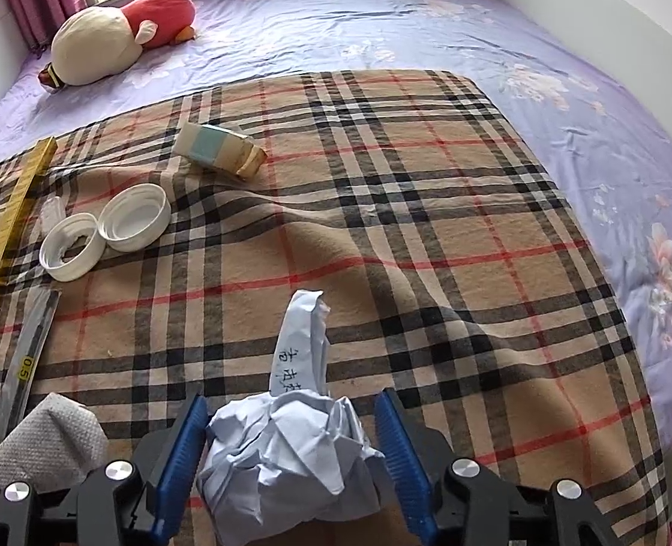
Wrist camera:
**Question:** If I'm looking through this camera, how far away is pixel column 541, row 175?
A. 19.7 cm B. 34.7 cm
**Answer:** A.

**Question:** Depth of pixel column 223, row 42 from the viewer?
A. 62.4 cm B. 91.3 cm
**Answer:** B.

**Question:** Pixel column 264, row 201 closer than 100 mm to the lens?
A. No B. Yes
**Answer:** A.

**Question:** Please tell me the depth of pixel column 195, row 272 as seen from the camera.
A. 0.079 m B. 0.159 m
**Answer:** B.

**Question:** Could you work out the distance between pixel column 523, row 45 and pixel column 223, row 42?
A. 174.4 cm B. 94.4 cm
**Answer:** B.

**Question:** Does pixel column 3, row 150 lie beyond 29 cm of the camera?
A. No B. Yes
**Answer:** B.

